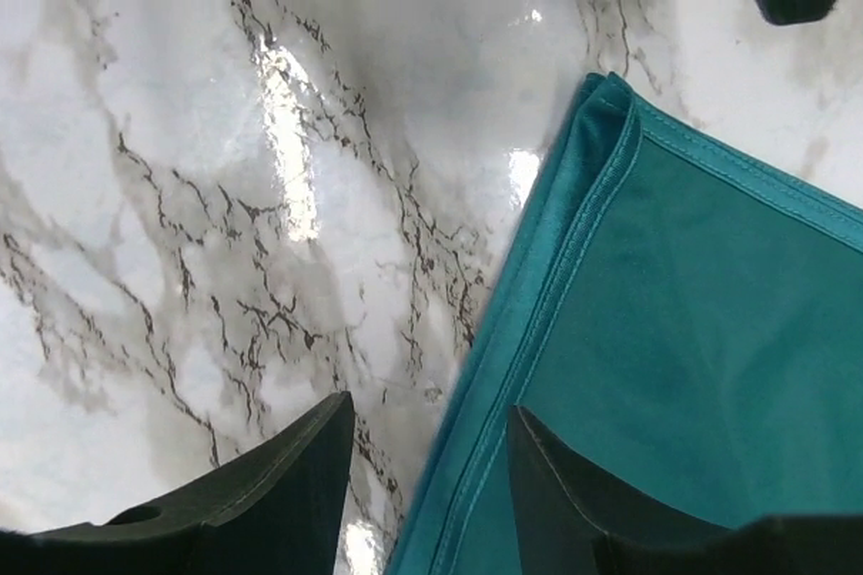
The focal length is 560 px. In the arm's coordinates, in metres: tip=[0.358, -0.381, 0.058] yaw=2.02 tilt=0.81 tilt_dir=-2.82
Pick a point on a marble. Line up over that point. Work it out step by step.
Marble: at (256, 200)
Spot straight below the gripper: (416, 400)
Error right in the image: about -0.048 m
Error up in the image: about 0.062 m
Image right, in the arm's axes = (cos(yaw), sin(yaw)) = (cos(2.02), sin(2.02)) = (-0.434, 0.901)
Image up, in the arm's axes = (-sin(yaw), cos(yaw)) = (-0.901, -0.434)
Move = error right * image right + error up * image up = -0.048 * (-0.434, 0.901) + 0.062 * (-0.901, -0.434) = (-0.035, -0.070) m
Target = tip + move = (0.358, -0.381) + (-0.035, -0.070) = (0.323, -0.451) m
Distance to move = sqrt((-0.035)^2 + (-0.070)^2) = 0.078 m
Lined up already (within 0.02 m)? 0.078 >= 0.02, so no
